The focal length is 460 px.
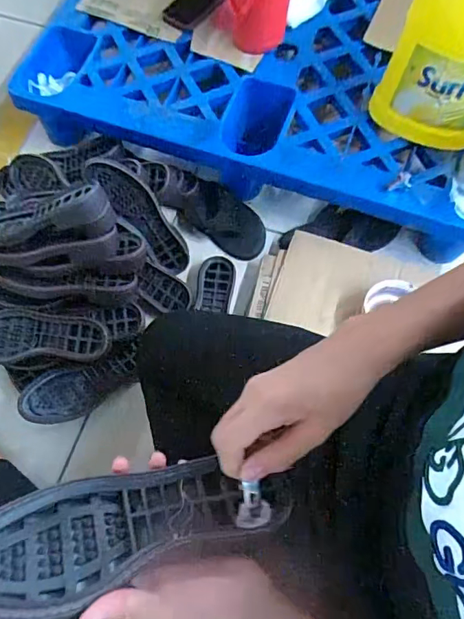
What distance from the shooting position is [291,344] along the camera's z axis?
2.096 ft

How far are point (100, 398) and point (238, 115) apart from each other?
0.616 metres

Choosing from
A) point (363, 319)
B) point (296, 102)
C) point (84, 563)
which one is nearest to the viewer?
point (84, 563)

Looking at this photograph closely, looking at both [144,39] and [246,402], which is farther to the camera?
[144,39]

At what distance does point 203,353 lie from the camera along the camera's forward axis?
667 mm

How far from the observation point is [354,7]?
1.102 m

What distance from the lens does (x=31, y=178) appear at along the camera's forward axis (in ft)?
3.039

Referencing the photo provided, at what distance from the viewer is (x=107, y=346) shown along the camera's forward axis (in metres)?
0.755

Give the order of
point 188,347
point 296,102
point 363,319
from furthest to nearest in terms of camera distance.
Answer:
1. point 296,102
2. point 188,347
3. point 363,319

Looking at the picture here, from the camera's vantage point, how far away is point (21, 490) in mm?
693

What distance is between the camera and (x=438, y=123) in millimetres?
881

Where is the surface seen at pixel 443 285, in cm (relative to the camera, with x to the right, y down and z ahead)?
(16.9, -1.5, 40.5)

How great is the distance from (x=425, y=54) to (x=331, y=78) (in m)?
0.243

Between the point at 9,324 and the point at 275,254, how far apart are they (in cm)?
52.0

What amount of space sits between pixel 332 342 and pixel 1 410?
0.674 meters

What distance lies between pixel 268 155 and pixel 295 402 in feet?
2.187

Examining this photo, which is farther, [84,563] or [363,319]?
[363,319]

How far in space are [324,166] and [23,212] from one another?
1.797ft

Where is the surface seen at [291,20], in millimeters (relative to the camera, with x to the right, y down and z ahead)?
(116, -593, 1085)

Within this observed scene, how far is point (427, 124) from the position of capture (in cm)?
89.5

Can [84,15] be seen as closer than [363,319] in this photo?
No

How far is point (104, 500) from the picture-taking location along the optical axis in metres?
0.343

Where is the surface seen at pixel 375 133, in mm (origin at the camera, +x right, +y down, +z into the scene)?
(267, -324, 977)
